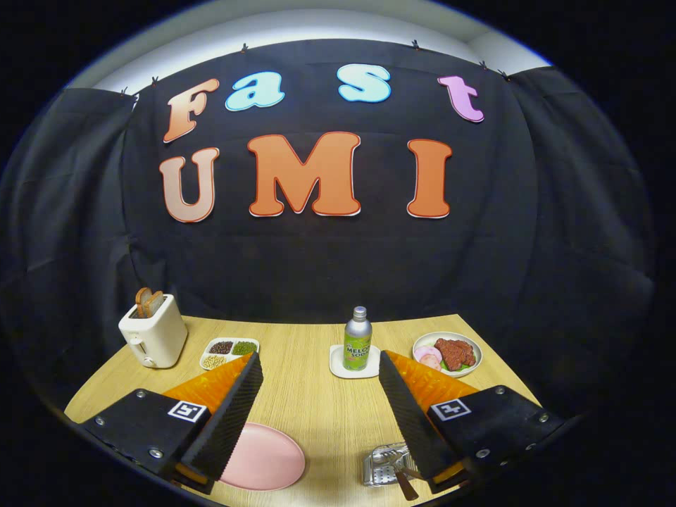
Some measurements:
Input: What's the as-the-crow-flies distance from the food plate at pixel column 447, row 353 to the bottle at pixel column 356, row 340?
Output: It's about 258 millimetres.
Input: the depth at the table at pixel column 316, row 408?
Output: About 357 millimetres.
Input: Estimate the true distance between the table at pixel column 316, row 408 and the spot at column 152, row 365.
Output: roughly 418 millimetres
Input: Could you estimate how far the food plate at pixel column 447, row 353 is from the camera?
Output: About 482 millimetres.
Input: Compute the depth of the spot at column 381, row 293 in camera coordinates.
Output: 769 millimetres or so.
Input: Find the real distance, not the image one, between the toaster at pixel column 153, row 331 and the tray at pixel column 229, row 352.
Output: About 212 millimetres.
